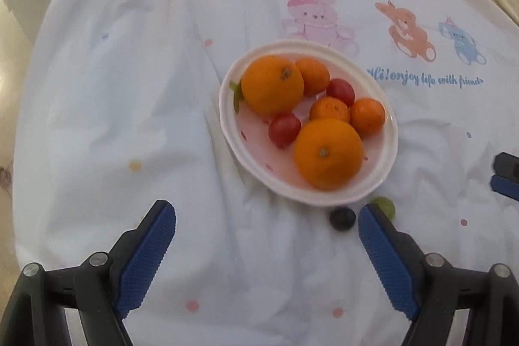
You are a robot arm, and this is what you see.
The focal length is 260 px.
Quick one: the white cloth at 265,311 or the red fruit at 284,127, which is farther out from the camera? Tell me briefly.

I'd go with the red fruit.

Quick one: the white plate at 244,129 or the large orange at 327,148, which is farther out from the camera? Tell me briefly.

I'd go with the white plate.

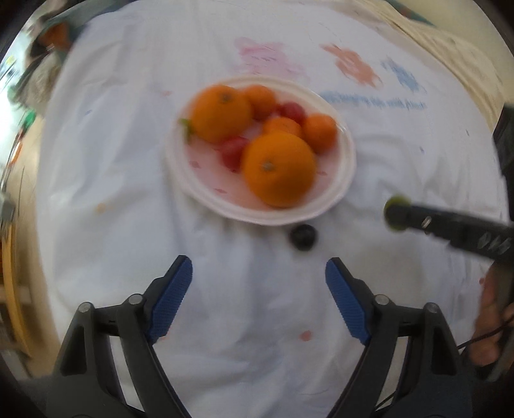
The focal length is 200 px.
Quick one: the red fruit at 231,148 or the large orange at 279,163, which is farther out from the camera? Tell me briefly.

I'd go with the red fruit.

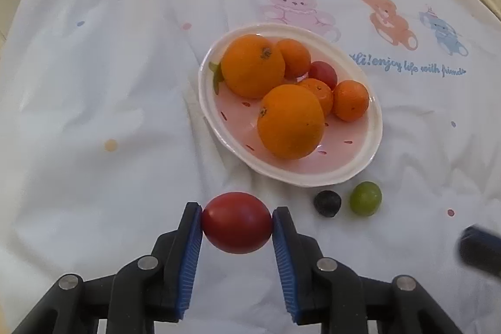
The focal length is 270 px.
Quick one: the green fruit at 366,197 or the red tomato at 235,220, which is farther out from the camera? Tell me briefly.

I'd go with the green fruit.

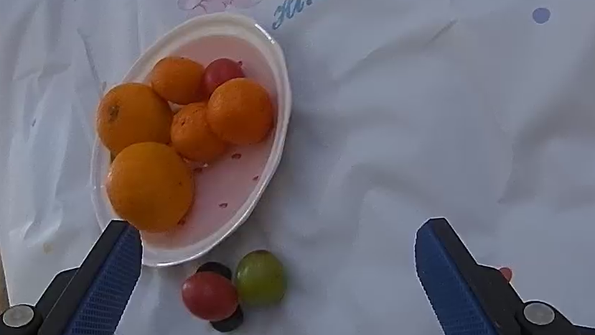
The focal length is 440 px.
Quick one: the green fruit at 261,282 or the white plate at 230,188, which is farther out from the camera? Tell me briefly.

I'd go with the white plate.

